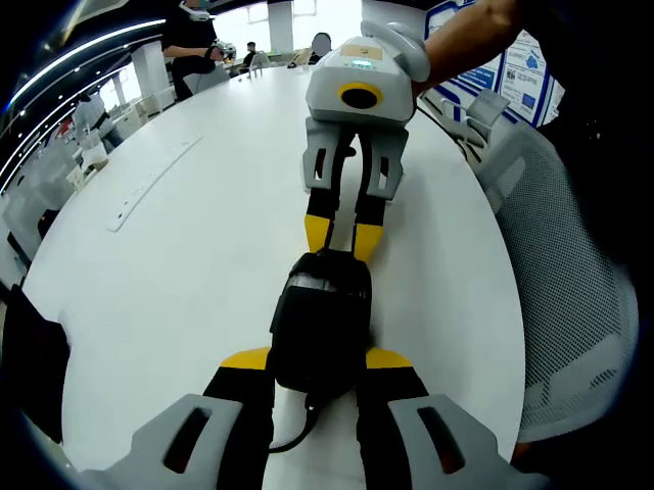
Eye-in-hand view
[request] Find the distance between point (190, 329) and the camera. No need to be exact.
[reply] 17 cm
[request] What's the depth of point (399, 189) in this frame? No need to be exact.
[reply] 28 cm
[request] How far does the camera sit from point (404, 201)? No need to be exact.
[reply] 27 cm
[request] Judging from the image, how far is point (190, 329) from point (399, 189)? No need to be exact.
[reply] 31 cm
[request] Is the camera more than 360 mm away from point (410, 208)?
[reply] no
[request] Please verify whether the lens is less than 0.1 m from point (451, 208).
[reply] no
